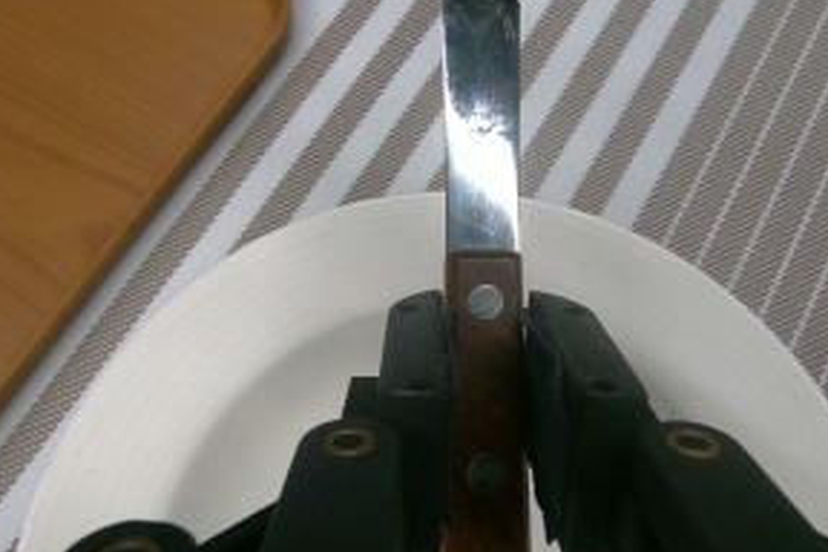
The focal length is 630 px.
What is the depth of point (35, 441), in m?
0.19
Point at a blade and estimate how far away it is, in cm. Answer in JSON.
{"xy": [475, 214], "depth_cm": 10.6}
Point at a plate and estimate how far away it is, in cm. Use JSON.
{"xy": [222, 380], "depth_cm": 17.0}
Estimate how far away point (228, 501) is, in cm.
17.5
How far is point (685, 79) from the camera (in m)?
0.23
